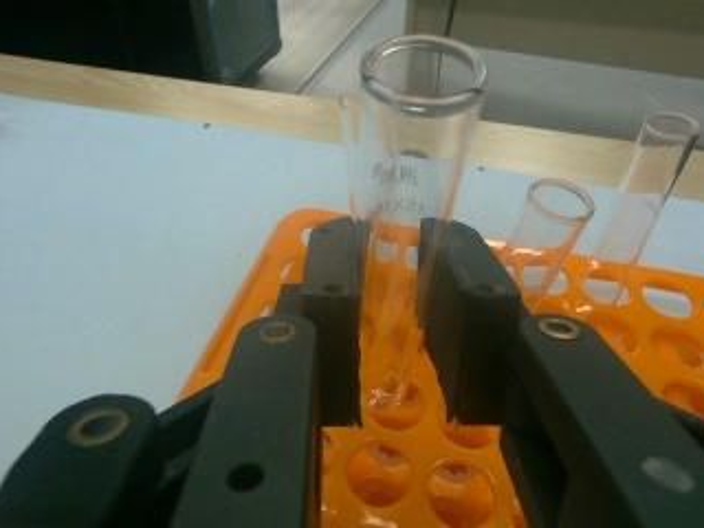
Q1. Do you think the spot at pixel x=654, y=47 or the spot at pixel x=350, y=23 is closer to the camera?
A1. Of the spot at pixel x=654, y=47 and the spot at pixel x=350, y=23, the shallower in depth is the spot at pixel x=654, y=47.

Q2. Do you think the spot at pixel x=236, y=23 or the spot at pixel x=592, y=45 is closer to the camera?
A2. Of the spot at pixel x=236, y=23 and the spot at pixel x=592, y=45, the shallower in depth is the spot at pixel x=592, y=45.

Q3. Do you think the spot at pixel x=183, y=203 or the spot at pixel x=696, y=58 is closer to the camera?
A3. Of the spot at pixel x=183, y=203 and the spot at pixel x=696, y=58, the shallower in depth is the spot at pixel x=183, y=203.

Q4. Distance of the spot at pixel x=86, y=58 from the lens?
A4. The spot at pixel x=86, y=58 is at a depth of 4.5 feet.

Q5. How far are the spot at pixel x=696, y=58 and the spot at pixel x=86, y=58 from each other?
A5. Taking depth into account, the spot at pixel x=696, y=58 and the spot at pixel x=86, y=58 are 5.3 feet apart.

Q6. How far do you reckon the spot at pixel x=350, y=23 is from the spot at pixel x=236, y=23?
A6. The distance from the spot at pixel x=350, y=23 to the spot at pixel x=236, y=23 is 3.3 feet.

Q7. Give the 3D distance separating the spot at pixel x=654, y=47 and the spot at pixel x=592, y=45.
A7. Measured point to point, the spot at pixel x=654, y=47 and the spot at pixel x=592, y=45 are 0.5 feet apart.

